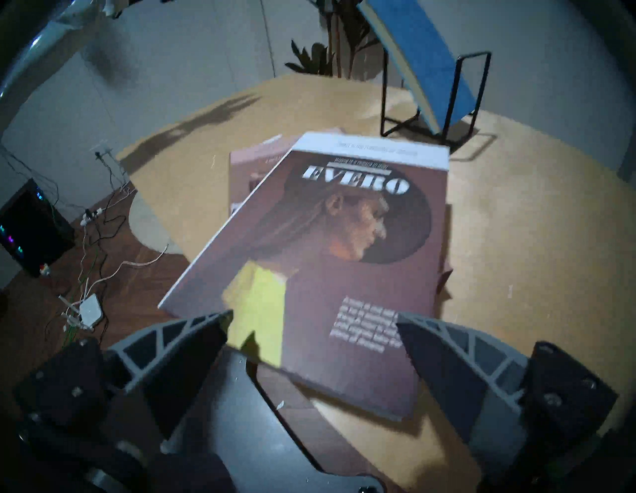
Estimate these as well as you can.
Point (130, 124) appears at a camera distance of 177.1 cm.
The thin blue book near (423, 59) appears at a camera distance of 29.6 cm.
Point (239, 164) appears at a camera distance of 31.7 cm.
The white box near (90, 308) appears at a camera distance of 109.7 cm.
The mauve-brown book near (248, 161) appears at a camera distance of 32.0 cm.
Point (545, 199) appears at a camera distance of 26.8 cm.
